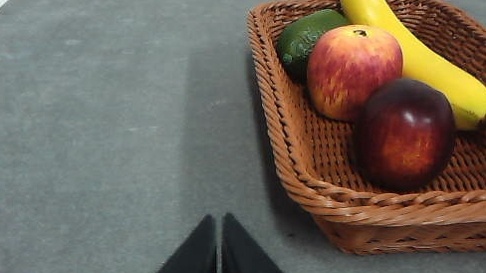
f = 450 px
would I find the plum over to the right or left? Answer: Right.
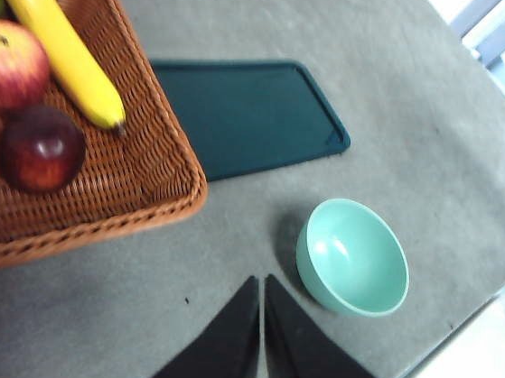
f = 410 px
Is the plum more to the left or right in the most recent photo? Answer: Left.
